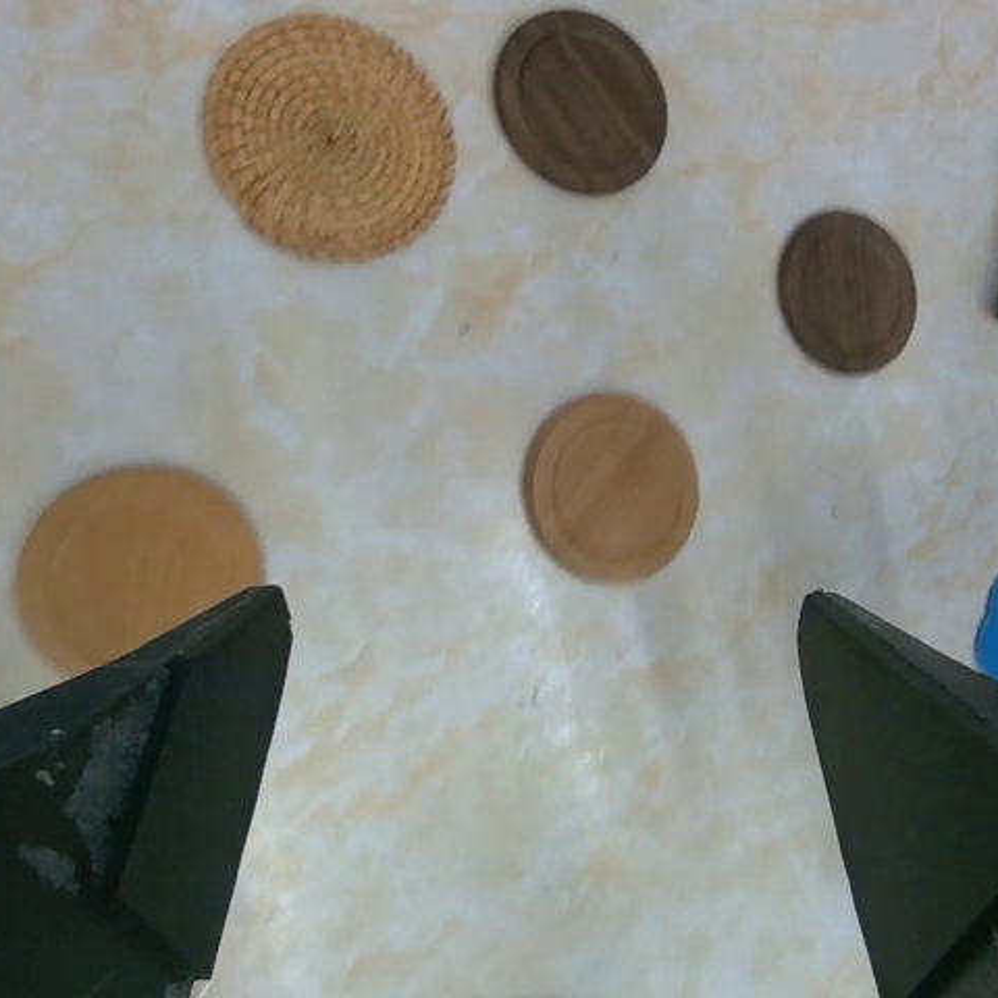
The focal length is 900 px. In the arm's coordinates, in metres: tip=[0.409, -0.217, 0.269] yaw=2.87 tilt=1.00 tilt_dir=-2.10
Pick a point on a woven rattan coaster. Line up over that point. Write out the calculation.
Woven rattan coaster: at (329, 134)
Spot straight below the gripper: (317, 589)
Error right in the image ≈ -0.001 m
Error up in the image ≈ 0.196 m
Image right, in the arm's axes = (cos(yaw), sin(yaw)) = (cos(2.87), sin(2.87)) = (-0.963, 0.268)
Image up, in the arm's axes = (-sin(yaw), cos(yaw)) = (-0.268, -0.963)
Move = error right × image right + error up × image up = -0.001 × (-0.963, 0.268) + 0.196 × (-0.268, -0.963) = (-0.052, -0.189) m
New position = tip + move = (0.409, -0.217) + (-0.052, -0.189) = (0.357, -0.406) m
Distance to move = √((-0.052)² + (-0.189)²) = 0.196 m
Lined up before the move (within 0.02 m)? 0.196 ≥ 0.02, so no
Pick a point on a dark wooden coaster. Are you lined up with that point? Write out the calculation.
Dark wooden coaster: at (579, 88)
Spot straight below the gripper: (317, 589)
Error right in the image ≈ 0.116 m
Error up in the image ≈ 0.239 m
Image right, in the arm's axes = (cos(yaw), sin(yaw)) = (cos(2.87), sin(2.87)) = (-0.963, 0.268)
Image up, in the arm's axes = (-sin(yaw), cos(yaw)) = (-0.268, -0.963)
Move = error right × image right + error up × image up = 0.116 × (-0.963, 0.268) + 0.239 × (-0.268, -0.963) = (-0.176, -0.199) m
New position = tip + move = (0.409, -0.217) + (-0.176, -0.199) = (0.233, -0.416) m
Distance to move = √((-0.176)² + (-0.199)²) = 0.266 m
Lined up (within 0.02 m)? 0.266 ≥ 0.02, so no
